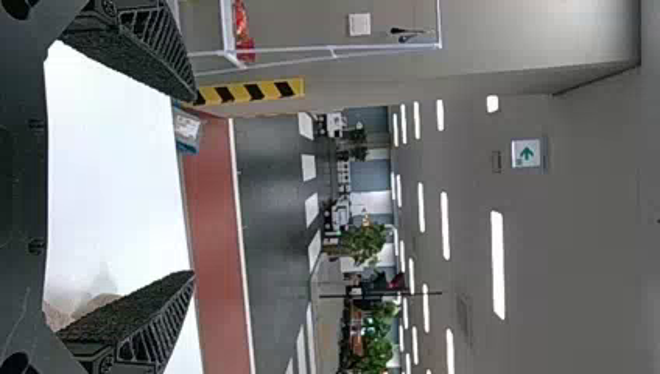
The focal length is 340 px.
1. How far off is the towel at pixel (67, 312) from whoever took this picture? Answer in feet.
About 1.1 ft.
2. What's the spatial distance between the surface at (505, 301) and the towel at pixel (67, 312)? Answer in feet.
About 14.5 ft.
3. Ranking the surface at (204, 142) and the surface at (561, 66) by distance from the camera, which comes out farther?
The surface at (204, 142).
